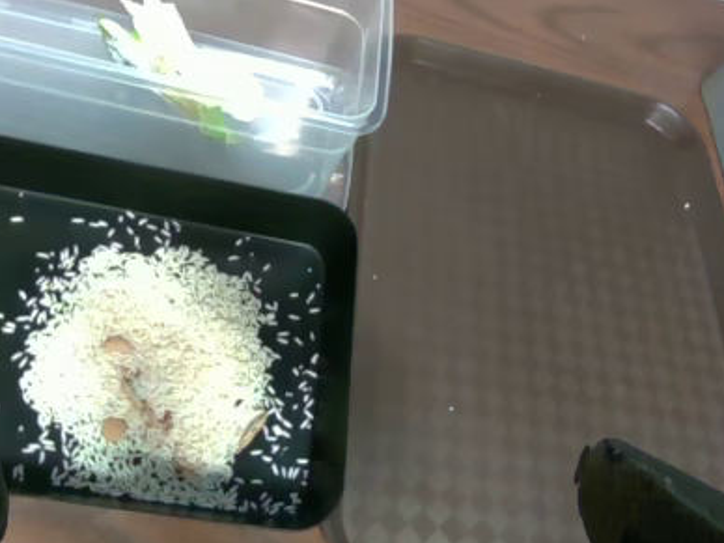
Need to know how much deeper point (556, 172) is than point (433, 521). about 14.6cm
